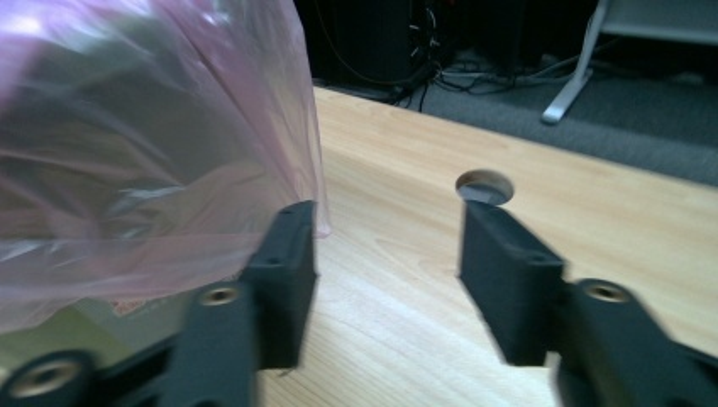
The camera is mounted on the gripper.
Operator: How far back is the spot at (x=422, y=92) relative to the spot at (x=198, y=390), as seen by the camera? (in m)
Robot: 1.699 m.
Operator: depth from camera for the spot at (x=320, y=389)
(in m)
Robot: 0.214 m.
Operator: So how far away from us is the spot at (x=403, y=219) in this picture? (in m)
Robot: 0.305 m.
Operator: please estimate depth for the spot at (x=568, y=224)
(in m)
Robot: 0.285 m.
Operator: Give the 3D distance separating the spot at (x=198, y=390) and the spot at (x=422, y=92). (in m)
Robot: 1.815 m.
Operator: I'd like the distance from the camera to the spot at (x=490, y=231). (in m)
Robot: 0.082 m.
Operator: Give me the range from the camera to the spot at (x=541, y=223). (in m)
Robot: 0.289 m.
